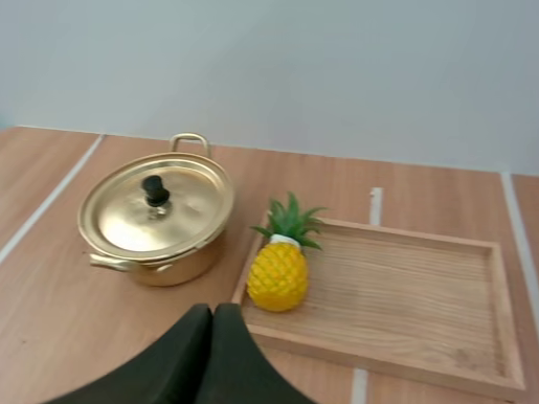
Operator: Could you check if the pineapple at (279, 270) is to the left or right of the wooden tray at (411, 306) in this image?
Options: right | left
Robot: left
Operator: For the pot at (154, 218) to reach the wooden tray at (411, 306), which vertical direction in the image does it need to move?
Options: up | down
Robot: down
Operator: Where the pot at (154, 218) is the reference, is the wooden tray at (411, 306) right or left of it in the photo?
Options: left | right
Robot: right
